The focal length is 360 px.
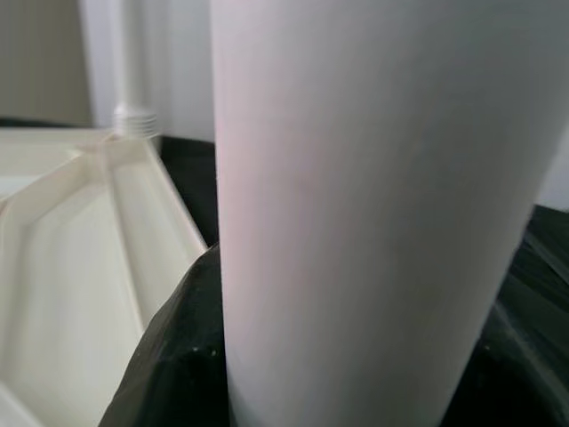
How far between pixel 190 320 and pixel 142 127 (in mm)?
488

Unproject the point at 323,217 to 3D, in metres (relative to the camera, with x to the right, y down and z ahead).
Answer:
(0.005, 0.001, 0.051)

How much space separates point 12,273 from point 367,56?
0.901ft

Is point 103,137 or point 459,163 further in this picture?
point 103,137

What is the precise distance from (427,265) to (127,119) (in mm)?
501

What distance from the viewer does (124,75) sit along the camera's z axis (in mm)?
459

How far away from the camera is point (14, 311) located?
20.5 centimetres

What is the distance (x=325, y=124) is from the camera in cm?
4.6

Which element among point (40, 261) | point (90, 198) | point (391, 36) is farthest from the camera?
point (90, 198)

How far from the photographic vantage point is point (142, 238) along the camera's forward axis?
29.8 centimetres

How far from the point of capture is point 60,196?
0.34 meters

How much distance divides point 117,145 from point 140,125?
0.05 meters

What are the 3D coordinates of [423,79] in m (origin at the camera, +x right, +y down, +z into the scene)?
(0.017, -0.016, 0.042)

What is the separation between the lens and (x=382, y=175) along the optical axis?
4.7 cm

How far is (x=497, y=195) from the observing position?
0.163 feet

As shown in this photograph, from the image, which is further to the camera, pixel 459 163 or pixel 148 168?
pixel 148 168

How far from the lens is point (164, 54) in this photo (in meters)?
0.47

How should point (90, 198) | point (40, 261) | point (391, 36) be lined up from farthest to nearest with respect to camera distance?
point (90, 198), point (40, 261), point (391, 36)

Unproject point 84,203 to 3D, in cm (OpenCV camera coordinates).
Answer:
(-19.0, -0.7, 33.3)

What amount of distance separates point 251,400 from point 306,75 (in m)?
0.05

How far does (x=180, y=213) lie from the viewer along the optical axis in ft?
1.13

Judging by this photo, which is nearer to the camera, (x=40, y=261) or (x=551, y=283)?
(x=40, y=261)
